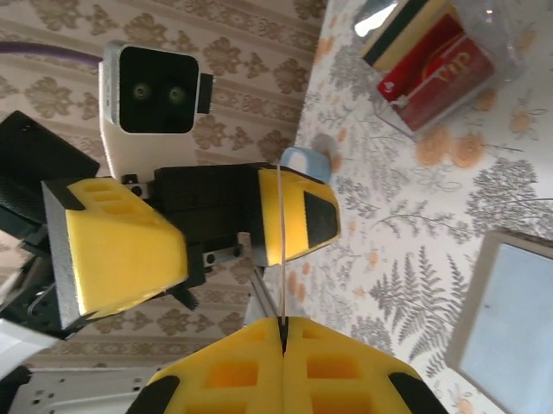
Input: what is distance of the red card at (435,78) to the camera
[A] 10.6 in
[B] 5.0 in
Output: A
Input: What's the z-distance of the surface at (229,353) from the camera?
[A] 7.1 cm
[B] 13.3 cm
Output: A
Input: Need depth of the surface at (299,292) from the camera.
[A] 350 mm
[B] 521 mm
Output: B
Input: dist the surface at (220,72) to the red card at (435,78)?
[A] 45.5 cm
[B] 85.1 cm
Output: A
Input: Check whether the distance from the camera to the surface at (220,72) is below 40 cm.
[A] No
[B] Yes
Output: A
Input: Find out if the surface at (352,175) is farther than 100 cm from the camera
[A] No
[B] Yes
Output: A
